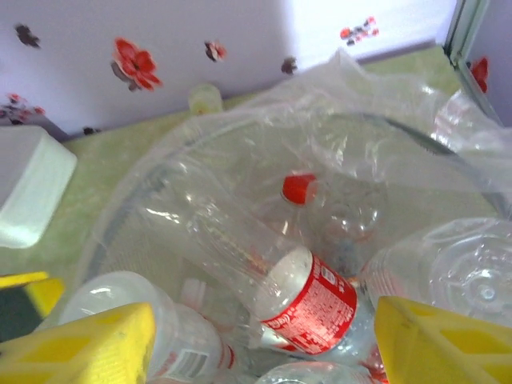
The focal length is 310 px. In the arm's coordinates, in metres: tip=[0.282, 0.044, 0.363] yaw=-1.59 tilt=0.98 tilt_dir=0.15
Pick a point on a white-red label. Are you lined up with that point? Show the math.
White-red label: pixel (315, 322)
Where the gripper would land if lowered vertically: (315, 344)
Error right in the picture ≈ 0.003 m
Error up in the picture ≈ 0.012 m
Picture right, in the arm's axes = (cos(yaw), sin(yaw)) = (cos(-1.59), sin(-1.59)) = (-0.019, -1.000)
Picture up, in the arm's axes = (-sin(yaw), cos(yaw)) = (1.000, -0.019)
Move = error right × picture right + error up × picture up = 0.003 × (-0.019, -1.000) + 0.012 × (1.000, -0.019) = (0.012, -0.003) m
Target = tip + move = (0.282, 0.044) + (0.012, -0.003) = (0.294, 0.041) m
Distance to move = √(0.012² + (-0.003)²) = 0.012 m
Lined up (within 0.02 m)? 0.012 < 0.02, so yes
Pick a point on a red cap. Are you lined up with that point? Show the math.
Red cap: pixel (296, 184)
Where the gripper would land if lowered vertically: (315, 344)
Error right in the picture ≈ -0.003 m
Error up in the picture ≈ 0.125 m
Picture right, in the arm's axes = (cos(yaw), sin(yaw)) = (cos(-1.59), sin(-1.59)) = (-0.019, -1.000)
Picture up, in the arm's axes = (-sin(yaw), cos(yaw)) = (1.000, -0.019)
Move = error right × picture right + error up × picture up = -0.003 × (-0.019, -1.000) + 0.125 × (1.000, -0.019) = (0.125, 0.001) m
Target = tip + move = (0.282, 0.044) + (0.125, 0.001) = (0.407, 0.045) m
Distance to move = √(0.125² + 0.001²) = 0.125 m
Lined up (within 0.02 m)? 0.125 ≥ 0.02, so no
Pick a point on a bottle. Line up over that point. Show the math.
Bottle: pixel (189, 350)
Where the gripper would land if lowered vertically: (315, 344)
Error right in the picture ≈ -0.075 m
Error up in the picture ≈ -0.003 m
Picture right, in the arm's axes = (cos(yaw), sin(yaw)) = (cos(-1.59), sin(-1.59)) = (-0.019, -1.000)
Picture up, in the arm's axes = (-sin(yaw), cos(yaw)) = (1.000, -0.019)
Move = error right × picture right + error up × picture up = -0.075 × (-0.019, -1.000) + (-0.003) × (1.000, -0.019) = (-0.002, 0.075) m
Target = tip + move = (0.282, 0.044) + (-0.002, 0.075) = (0.280, 0.119) m
Distance to move = √((-0.002)² + 0.075²) = 0.075 m
Lined up already (within 0.02 m)? 0.075 ≥ 0.02, so no
